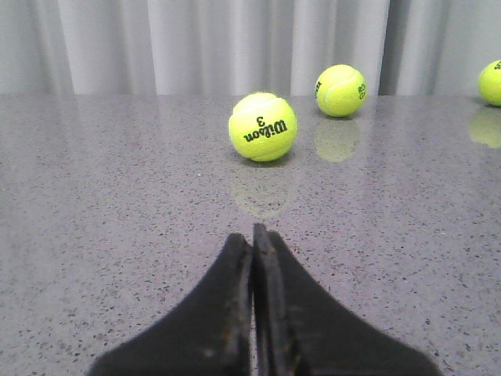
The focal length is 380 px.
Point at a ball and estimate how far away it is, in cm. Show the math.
Position in the image: (263, 121)
Edges: (228, 126), (297, 126)
Apparent size = 297 - 228 = 69 px
Physical size: about 6.6 cm
Depth = focal length * physical size / apparent size = 380 * 6.6 / 69 = 36.3 cm
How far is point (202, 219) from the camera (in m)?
0.292
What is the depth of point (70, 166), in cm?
39.0
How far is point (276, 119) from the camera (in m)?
0.359
